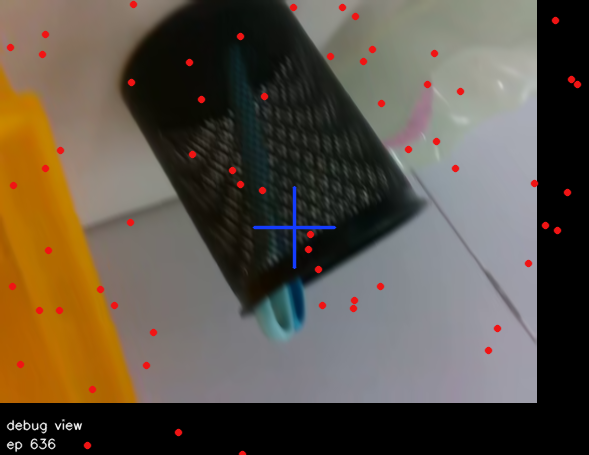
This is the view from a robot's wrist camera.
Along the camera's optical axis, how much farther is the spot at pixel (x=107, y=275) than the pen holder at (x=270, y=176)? The spot at pixel (x=107, y=275) is farther from the camera than the pen holder at (x=270, y=176) by 13.2 cm.
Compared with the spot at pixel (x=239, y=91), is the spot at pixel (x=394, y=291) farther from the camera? Yes
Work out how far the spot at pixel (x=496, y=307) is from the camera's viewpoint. The camera is separated from the spot at pixel (x=496, y=307) by 43.6 cm.
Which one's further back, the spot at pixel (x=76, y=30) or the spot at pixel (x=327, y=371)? Out of the spot at pixel (x=76, y=30) and the spot at pixel (x=327, y=371), the one further from the camera is the spot at pixel (x=327, y=371).
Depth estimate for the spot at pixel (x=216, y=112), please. Seen from the camera, the spot at pixel (x=216, y=112) lies at a depth of 18.1 cm.
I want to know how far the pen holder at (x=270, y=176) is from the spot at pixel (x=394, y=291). Straight-line distance, the pen holder at (x=270, y=176) to the spot at pixel (x=394, y=291): 25.4 cm.
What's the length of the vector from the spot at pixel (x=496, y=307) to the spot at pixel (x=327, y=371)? The direct distance between the spot at pixel (x=496, y=307) and the spot at pixel (x=327, y=371) works out to 18.4 cm.
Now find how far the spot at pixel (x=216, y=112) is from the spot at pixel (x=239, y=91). Straight-line distance, the spot at pixel (x=239, y=91) to the spot at pixel (x=216, y=112): 1.1 cm.
